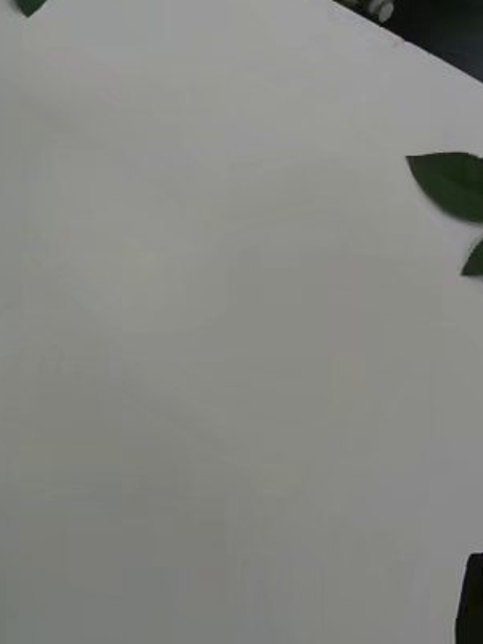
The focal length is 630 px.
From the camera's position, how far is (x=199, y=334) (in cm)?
37.2

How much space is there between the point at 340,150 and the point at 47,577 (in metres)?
0.320

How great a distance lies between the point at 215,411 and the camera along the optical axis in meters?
0.349

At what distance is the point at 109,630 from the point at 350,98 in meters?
0.376

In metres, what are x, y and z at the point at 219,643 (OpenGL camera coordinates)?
(-0.011, -0.144, -0.298)

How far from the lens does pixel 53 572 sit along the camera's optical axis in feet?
1.026

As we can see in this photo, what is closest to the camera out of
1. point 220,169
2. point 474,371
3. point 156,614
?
point 156,614

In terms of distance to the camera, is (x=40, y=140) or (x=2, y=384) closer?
(x=2, y=384)

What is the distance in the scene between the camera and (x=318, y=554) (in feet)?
1.034

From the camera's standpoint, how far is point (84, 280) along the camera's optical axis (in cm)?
39.3

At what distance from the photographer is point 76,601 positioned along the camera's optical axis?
12.06 inches

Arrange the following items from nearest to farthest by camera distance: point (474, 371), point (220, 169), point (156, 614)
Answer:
point (156, 614) < point (474, 371) < point (220, 169)

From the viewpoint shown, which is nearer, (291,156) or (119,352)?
(119,352)

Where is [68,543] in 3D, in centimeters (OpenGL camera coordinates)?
(-8.7, -11.0, -31.9)

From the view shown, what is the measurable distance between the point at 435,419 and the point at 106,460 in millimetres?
174

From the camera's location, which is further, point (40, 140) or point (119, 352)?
point (40, 140)

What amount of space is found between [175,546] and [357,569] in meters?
0.086

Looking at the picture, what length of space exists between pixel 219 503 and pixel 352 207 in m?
0.204

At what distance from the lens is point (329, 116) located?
1.488 feet

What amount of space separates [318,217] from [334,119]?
0.090 meters

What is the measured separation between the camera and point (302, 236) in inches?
15.87

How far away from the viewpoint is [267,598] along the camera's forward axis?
0.306 meters

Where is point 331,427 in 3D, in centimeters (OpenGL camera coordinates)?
(4.7, -5.5, -34.4)
